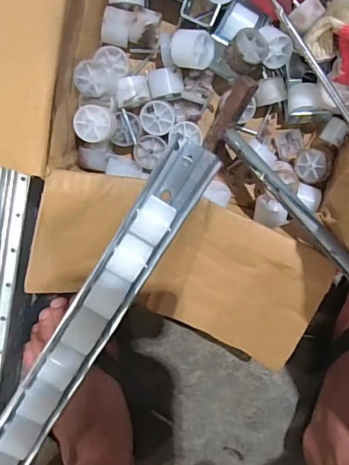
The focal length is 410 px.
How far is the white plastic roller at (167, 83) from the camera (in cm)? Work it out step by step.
Edges: (147, 83), (183, 83)
Physical size ~ 3.7 cm
Size in the image = 183 - 147 = 36 px
Depth = focal length * physical size / size in the image = 410 * 3.7 / 36 = 42.1 cm
